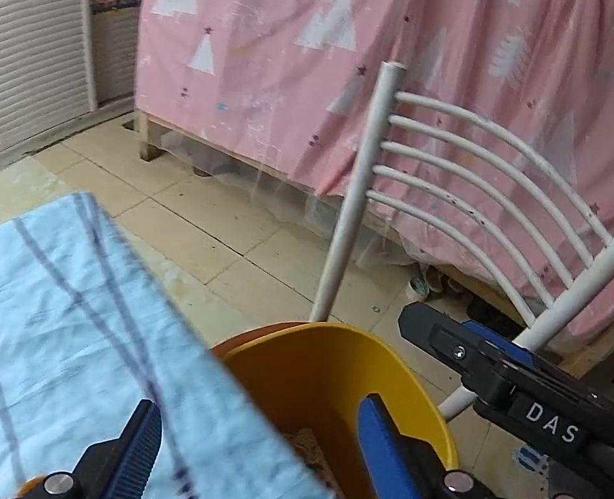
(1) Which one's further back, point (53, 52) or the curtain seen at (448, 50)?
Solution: point (53, 52)
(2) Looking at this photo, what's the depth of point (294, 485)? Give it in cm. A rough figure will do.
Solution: roughly 17 cm
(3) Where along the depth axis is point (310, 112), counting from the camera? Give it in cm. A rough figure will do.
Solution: roughly 120 cm
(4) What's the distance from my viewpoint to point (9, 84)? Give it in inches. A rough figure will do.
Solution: roughly 53 in
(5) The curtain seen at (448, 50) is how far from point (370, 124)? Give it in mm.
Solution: roughly 759 mm
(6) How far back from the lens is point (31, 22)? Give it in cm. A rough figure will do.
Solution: roughly 128 cm
